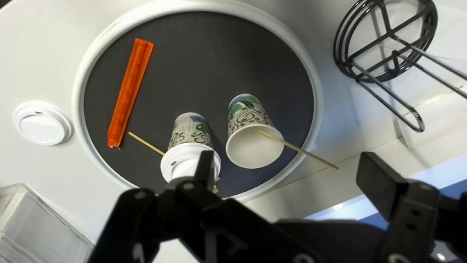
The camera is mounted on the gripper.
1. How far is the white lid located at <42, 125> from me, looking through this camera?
0.482 m
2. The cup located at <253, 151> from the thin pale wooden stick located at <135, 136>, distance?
0.230 m
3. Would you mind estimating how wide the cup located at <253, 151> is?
0.080 m
